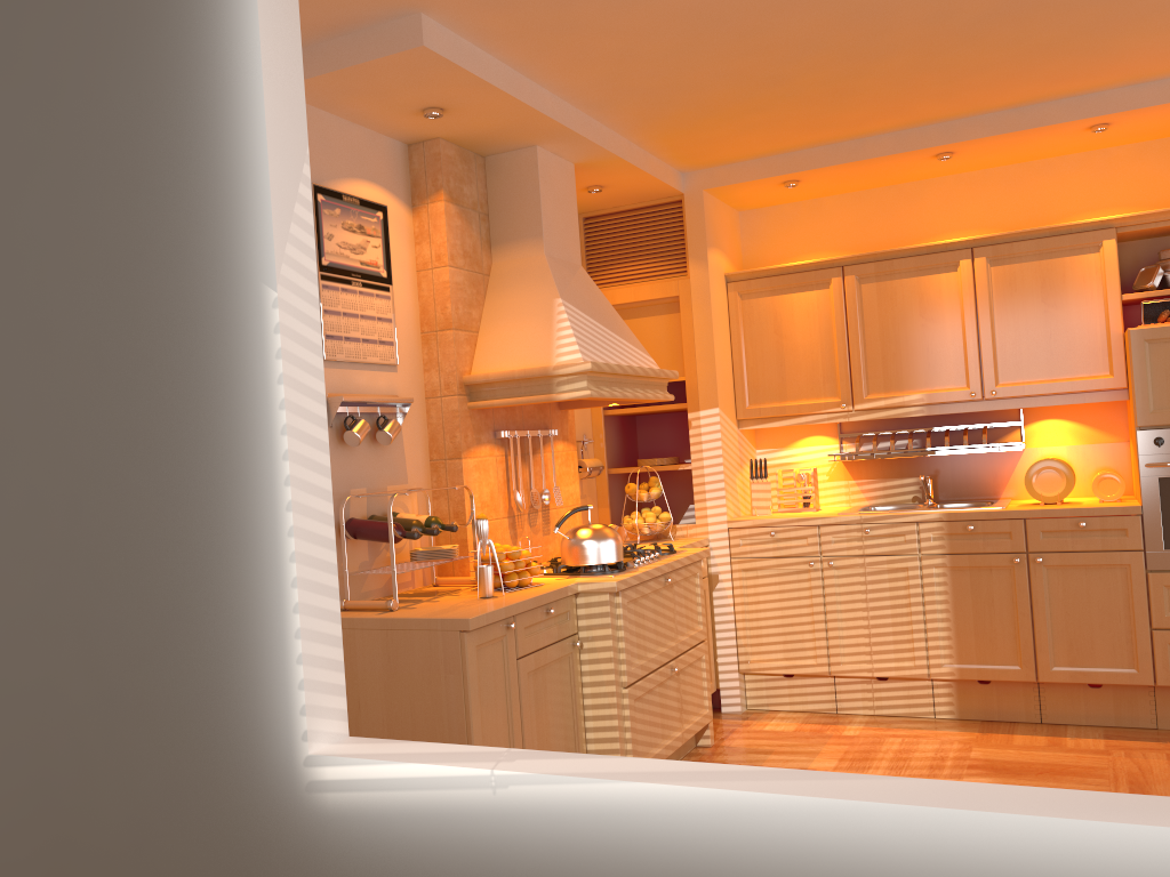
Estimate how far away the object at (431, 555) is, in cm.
366.3
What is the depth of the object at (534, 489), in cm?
430.4
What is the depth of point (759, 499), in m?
5.162
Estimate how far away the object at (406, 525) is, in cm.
351.0
